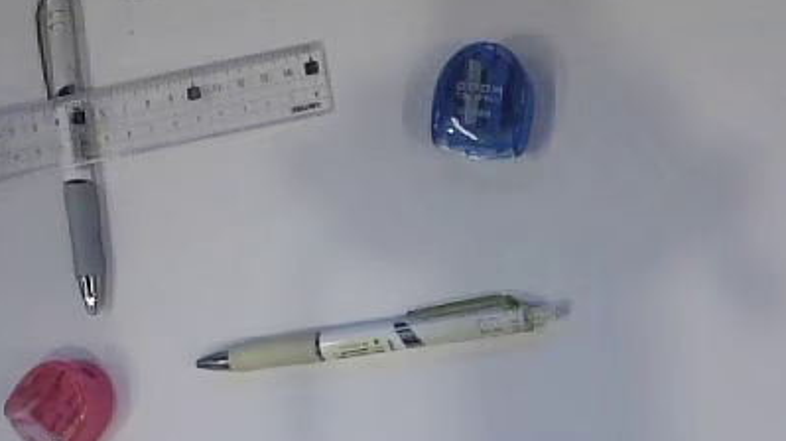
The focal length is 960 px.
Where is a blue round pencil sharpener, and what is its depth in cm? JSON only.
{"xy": [485, 93], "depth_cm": 35.3}
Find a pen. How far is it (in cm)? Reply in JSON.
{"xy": [493, 315], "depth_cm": 36.1}
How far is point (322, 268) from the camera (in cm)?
38.8
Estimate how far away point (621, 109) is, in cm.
36.0
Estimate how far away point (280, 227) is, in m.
0.392
